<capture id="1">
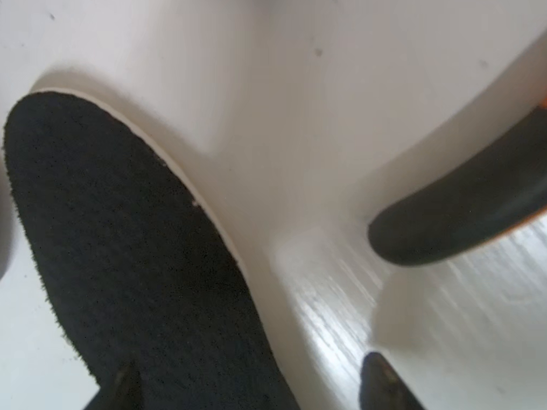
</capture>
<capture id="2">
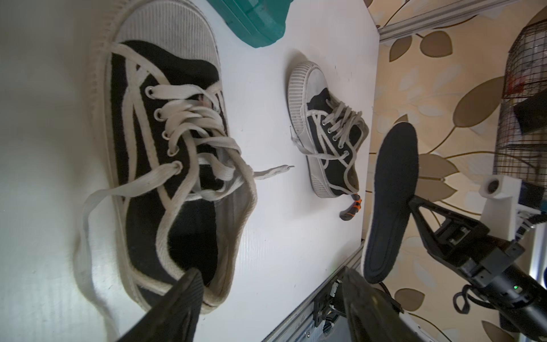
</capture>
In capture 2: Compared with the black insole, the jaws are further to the left in the image.
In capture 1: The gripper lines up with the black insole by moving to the left.
